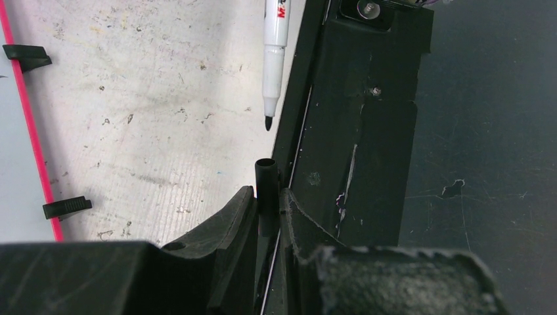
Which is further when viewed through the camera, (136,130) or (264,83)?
(136,130)

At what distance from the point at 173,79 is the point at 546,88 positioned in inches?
18.86

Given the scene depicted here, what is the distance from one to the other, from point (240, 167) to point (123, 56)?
0.580ft

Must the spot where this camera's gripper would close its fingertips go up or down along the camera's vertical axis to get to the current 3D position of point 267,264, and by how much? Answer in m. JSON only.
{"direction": "down", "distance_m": 0.094}

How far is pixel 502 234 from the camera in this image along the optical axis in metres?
0.342

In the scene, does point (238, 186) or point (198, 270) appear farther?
point (238, 186)

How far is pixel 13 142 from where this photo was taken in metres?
0.246

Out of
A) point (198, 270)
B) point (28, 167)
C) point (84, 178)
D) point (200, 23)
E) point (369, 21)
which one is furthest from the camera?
point (369, 21)

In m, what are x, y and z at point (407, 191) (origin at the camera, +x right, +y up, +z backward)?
(0.153, -0.035, -0.332)

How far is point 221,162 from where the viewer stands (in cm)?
30.7

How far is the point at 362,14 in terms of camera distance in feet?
1.151

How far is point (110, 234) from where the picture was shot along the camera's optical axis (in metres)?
0.282

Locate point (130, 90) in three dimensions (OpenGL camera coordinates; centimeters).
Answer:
(-15.8, 7.6, -30.4)

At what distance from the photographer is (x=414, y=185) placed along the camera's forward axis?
33.4 centimetres

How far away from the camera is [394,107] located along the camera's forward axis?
0.344m

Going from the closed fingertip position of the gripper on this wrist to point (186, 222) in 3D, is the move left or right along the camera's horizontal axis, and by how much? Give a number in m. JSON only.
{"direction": "left", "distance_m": 0.089}

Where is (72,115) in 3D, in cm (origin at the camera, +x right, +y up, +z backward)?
(-21.2, 4.7, -29.2)

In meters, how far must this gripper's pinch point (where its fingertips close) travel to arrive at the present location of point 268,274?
0.184

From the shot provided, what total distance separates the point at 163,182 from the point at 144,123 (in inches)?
2.63

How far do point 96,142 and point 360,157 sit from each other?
11.32 inches

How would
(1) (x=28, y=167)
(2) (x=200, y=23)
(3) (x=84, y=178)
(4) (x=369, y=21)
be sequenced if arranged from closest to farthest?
(1) (x=28, y=167) < (3) (x=84, y=178) < (2) (x=200, y=23) < (4) (x=369, y=21)

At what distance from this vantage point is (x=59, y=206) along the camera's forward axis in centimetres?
24.5

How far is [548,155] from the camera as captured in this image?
0.364m

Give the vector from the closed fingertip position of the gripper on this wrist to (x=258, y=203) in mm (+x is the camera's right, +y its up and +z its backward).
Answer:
(-4, -4, 10)

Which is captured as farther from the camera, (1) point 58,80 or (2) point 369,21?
(2) point 369,21

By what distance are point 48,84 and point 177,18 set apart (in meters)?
0.154

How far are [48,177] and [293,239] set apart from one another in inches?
12.13
